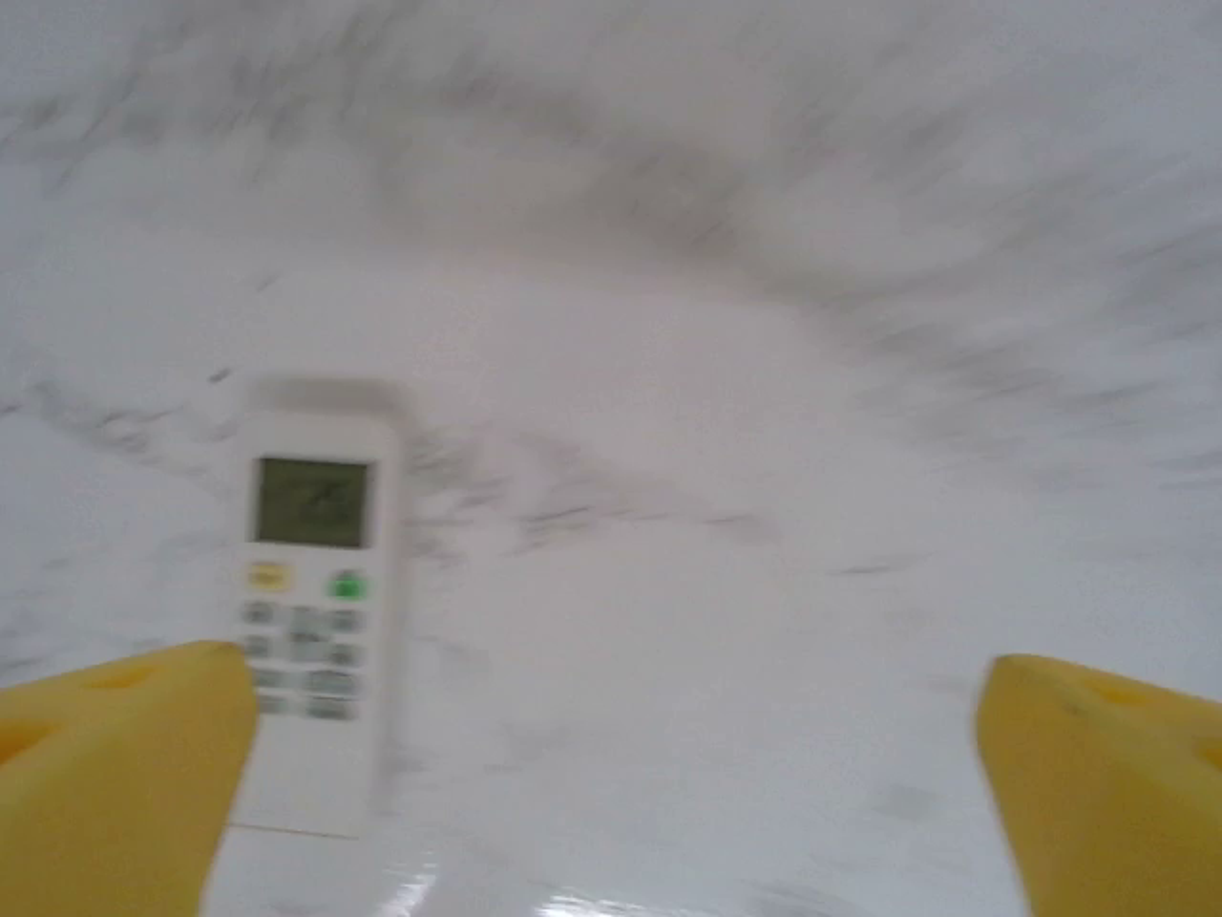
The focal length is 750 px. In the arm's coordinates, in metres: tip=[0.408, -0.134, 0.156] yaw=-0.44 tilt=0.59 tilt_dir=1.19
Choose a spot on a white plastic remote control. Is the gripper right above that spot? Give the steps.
White plastic remote control: pixel (316, 610)
Where the gripper would land: (634, 580)
Error right in the image ≈ -0.098 m
Error up in the image ≈ -0.011 m
Image right, in the arm's axes = (cos(yaw), sin(yaw)) = (cos(-0.44), sin(-0.44)) = (0.905, -0.426)
Image up, in the arm's axes = (-sin(yaw), cos(yaw)) = (0.426, 0.905)
Move = error right × image right + error up × image up = -0.098 × (0.905, -0.426) + (-0.011) × (0.426, 0.905) = (-0.093, 0.032) m
Goal = tip + move = (0.408, -0.134) + (-0.093, 0.032) = (0.315, -0.102) m
Length of the move = √((-0.093)² + 0.032²) = 0.098 m
Lined up (within 0.02 m)? 0.098 ≥ 0.02, so no
